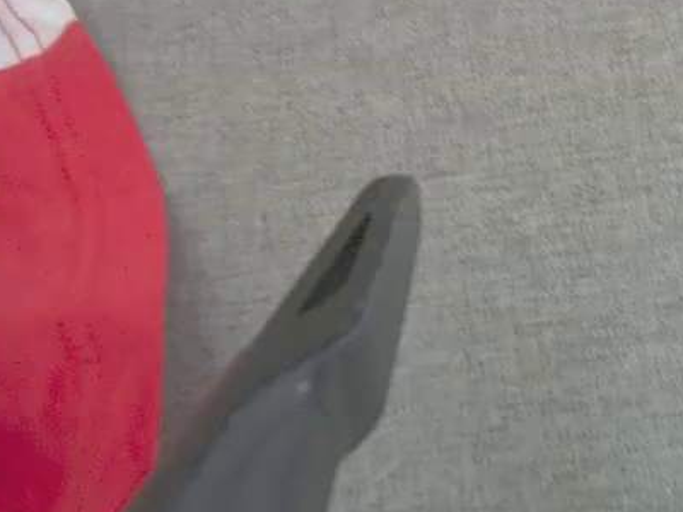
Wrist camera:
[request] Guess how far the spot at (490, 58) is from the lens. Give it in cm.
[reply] Close to 18.0 centimetres.
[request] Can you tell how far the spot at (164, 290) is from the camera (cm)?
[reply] Its depth is about 17.8 centimetres.
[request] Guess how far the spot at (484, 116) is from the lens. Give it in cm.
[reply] Roughly 17.6 centimetres from the viewpoint.
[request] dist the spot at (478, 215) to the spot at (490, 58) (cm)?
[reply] It's about 3.7 centimetres.
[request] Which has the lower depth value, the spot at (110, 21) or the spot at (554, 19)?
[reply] The spot at (554, 19), it seems.
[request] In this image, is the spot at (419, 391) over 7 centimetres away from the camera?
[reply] Yes
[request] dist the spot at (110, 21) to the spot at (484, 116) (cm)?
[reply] Around 9.4 centimetres.
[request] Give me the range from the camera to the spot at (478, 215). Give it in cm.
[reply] The depth is 17.0 centimetres.
